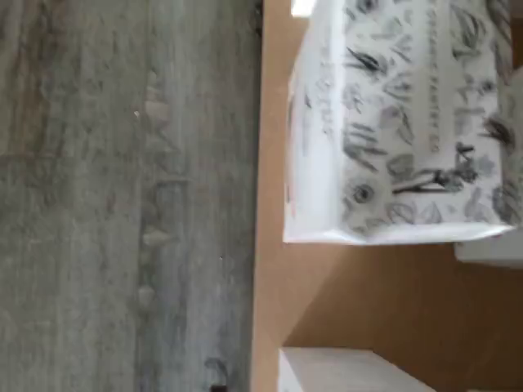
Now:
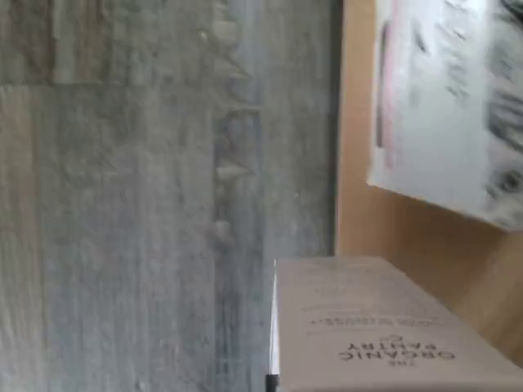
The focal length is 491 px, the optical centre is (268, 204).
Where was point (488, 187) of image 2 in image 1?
[345, 200]
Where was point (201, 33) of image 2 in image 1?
[134, 113]
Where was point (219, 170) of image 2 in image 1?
[145, 237]
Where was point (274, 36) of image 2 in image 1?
[201, 116]
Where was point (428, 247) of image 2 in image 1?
[341, 304]
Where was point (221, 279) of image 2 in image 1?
[141, 349]
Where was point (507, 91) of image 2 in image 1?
[358, 121]
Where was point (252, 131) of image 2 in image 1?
[179, 200]
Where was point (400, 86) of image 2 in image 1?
[298, 144]
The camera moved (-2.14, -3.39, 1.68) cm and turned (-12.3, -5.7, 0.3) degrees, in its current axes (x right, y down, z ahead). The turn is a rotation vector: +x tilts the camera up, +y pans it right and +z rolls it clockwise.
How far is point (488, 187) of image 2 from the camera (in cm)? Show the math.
Same point in image 1: (345, 200)
Lens distortion: small
Without the rotation = (345, 200) rotated by (12.3, 5.7, -0.3) degrees = (399, 91)
Shift in y = 91 - 187 = -96 px
Pixels from centre = 91 - 204 = -113 px
Depth = (focal length * move down - pixels from centre * move ahead) / shift = (491 * (-3.39) - (-113) * 1.68) / (-96) = (-1664.49 - (-189.84)) / (-96) = -1474.65 / (-96) = 15.4 cm
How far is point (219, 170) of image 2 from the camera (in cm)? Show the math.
Same point in image 1: (145, 237)
Lens distortion: small
Without the rotation = (145, 237) rotated by (12.3, 5.7, -0.3) degrees = (195, 132)
Shift in y = 132 - 170 = -38 px
Pixels from centre = 132 - 204 = -72 px
Depth = (focal length * move down - pixels from centre * move ahead) / shift = (491 * (-3.39) - (-72) * 1.68) / (-38) = (-1664.49 - (-120.96)) / (-38) = -1543.53 / (-38) = 40.6 cm
